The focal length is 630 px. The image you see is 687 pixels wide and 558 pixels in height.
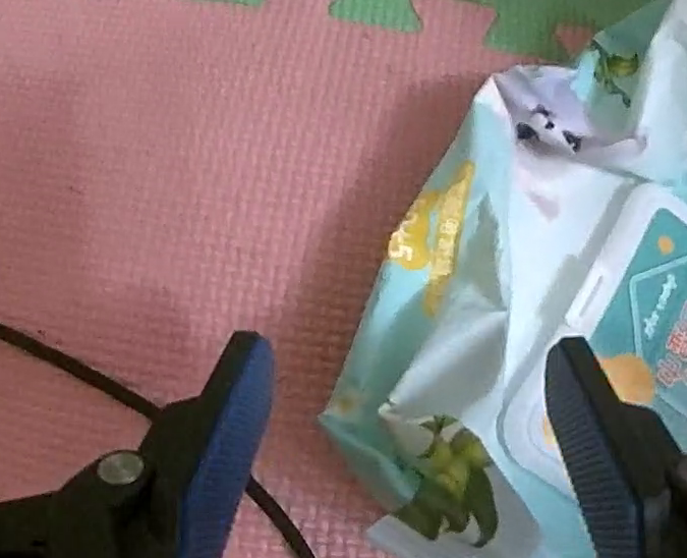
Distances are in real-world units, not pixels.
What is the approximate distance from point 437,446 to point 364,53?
136 millimetres

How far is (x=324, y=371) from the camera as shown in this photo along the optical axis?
0.566 feet

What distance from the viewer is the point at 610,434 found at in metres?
0.086

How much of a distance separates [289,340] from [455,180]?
0.064 m

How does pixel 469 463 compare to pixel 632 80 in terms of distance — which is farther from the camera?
pixel 632 80

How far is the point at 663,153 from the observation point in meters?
0.169

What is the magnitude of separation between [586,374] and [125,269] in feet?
0.426

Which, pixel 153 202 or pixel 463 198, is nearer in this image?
pixel 463 198

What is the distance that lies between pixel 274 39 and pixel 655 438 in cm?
17.3

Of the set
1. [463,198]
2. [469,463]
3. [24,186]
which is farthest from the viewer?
[24,186]

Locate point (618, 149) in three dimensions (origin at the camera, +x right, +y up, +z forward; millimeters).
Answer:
(80, 36, 165)

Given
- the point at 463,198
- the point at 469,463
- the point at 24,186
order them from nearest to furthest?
the point at 469,463, the point at 463,198, the point at 24,186

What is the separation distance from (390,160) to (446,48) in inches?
1.99

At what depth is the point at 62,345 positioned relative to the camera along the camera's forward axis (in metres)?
0.167

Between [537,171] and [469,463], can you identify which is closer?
[469,463]

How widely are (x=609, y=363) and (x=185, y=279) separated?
120mm

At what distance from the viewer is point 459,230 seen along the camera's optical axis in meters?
0.150

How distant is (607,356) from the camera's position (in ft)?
0.515

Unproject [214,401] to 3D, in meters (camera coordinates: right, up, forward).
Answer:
(-0.021, -0.020, 0.099)

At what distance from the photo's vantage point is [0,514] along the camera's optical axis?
0.077m

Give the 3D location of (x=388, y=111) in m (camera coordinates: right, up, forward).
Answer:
(0.014, 0.054, 0.197)

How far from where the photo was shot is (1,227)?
17.4 centimetres

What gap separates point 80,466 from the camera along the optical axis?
0.158 meters
